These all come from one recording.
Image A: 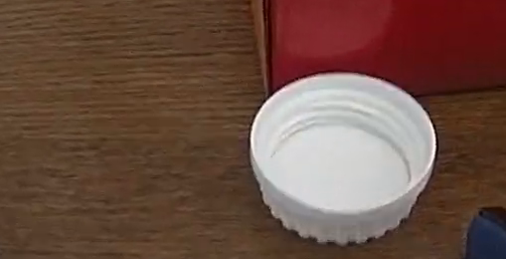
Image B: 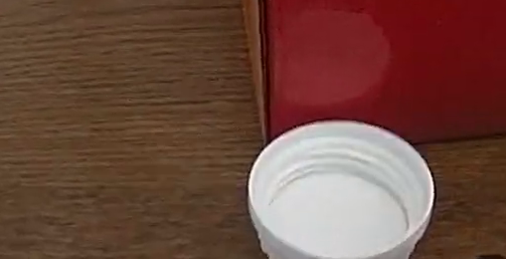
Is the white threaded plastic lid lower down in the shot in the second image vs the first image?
yes

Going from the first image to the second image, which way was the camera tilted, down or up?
up

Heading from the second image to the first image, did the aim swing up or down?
down

